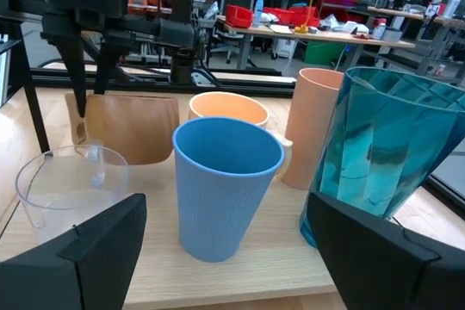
(1) If the camera turned toward the teal tumbler at (401,123) and badly overshot, from which edge of the view would the teal tumbler at (401,123) leave, right or left?
(A) right
(B) left
Solution: B
(2) Of the blue cup at (229,153) or the teal tumbler at (401,123), which one would someone be wrong to call the one on the left in this photo?
(A) the blue cup
(B) the teal tumbler
Solution: B
(3) To get the teal tumbler at (401,123) sharp after focusing on the orange mug at (213,103), would the focus have to move farther out?
(A) no
(B) yes
Solution: A
